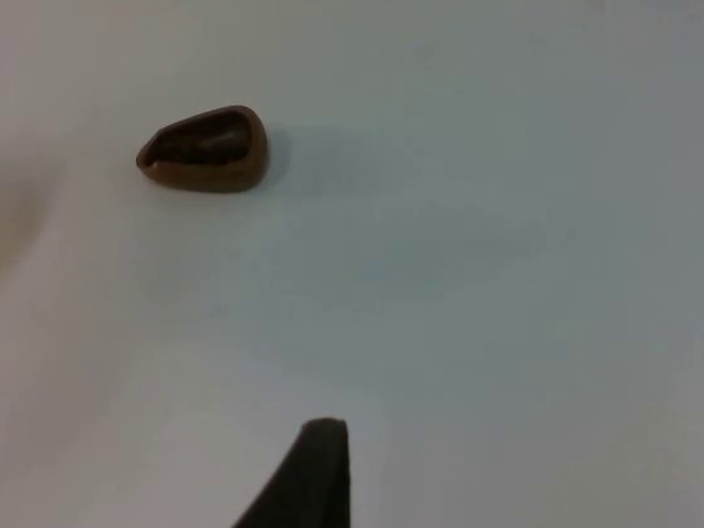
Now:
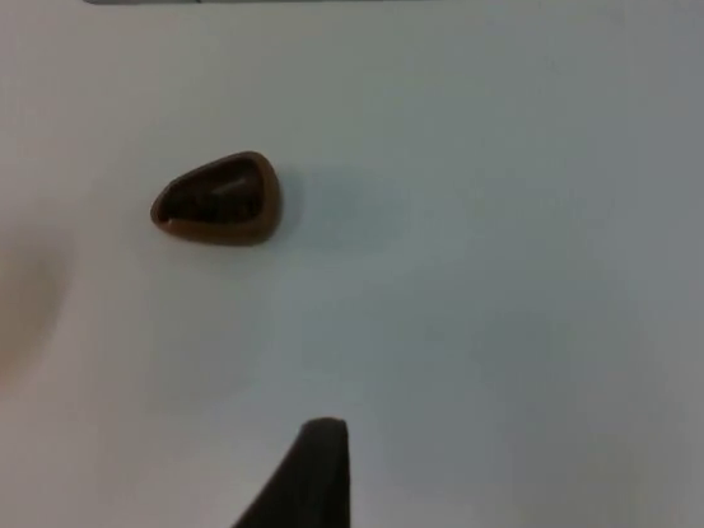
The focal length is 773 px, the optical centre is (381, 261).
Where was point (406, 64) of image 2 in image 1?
[396, 41]
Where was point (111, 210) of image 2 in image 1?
[96, 162]
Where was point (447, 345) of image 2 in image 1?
[432, 280]
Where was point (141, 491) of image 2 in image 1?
[109, 414]
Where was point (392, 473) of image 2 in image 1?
[373, 396]
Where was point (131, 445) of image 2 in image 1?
[101, 372]
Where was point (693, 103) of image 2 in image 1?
[674, 74]
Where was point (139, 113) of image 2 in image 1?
[130, 81]
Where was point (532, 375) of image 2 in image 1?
[518, 306]
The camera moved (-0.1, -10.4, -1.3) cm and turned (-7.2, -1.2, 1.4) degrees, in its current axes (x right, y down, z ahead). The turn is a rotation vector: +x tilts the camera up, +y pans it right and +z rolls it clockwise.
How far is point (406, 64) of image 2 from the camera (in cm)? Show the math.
Match in image 1: (396, 41)
Lens distortion: small
Without the rotation = (396, 41) rotated by (7.2, 1.2, -1.4) degrees = (406, -69)
Shift in y = -69 − 64 = -133 px
Pixels from centre = -69 − 261 = -330 px
Depth = (focal length × move down − pixels from centre × move ahead) / shift = (773 × (-10.4) − (-330) × (-1.3)) / (-133) = (-8039.2 − 429) / (-133) = -8468.2 / (-133) = 63.7 cm
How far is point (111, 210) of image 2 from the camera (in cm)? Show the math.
Match in image 1: (96, 162)
Lens distortion: small
Without the rotation = (96, 162) rotated by (7.2, 1.2, -1.4) degrees = (104, 69)
Shift in y = 69 − 210 = -141 px
Pixels from centre = 69 − 261 = -192 px
Depth = (focal length × move down − pixels from centre × move ahead) / shift = (773 × (-10.4) − (-192) × (-1.3)) / (-141) = (-8039.2 − 249.6) / (-141) = -8288.8 / (-141) = 58.8 cm
